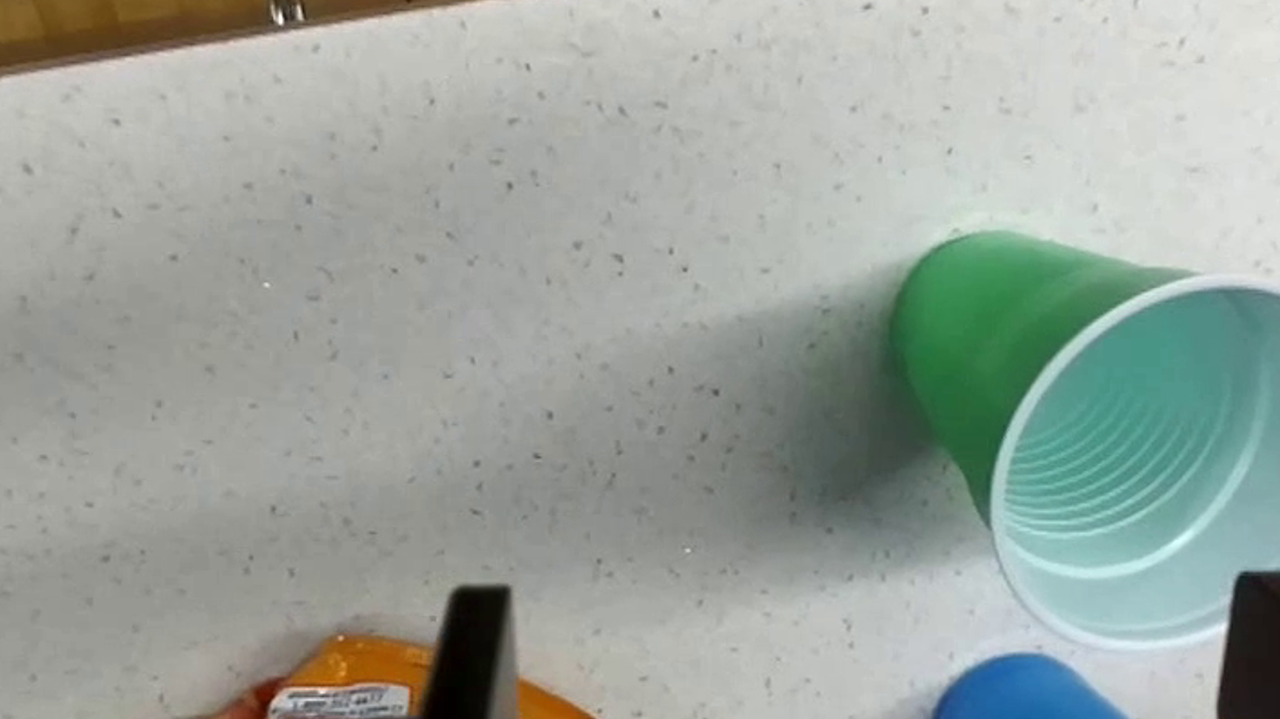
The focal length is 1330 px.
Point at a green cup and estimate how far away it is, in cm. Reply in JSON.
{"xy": [1145, 395], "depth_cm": 36.9}
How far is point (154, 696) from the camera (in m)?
0.414
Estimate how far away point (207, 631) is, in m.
0.407
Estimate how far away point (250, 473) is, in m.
0.389
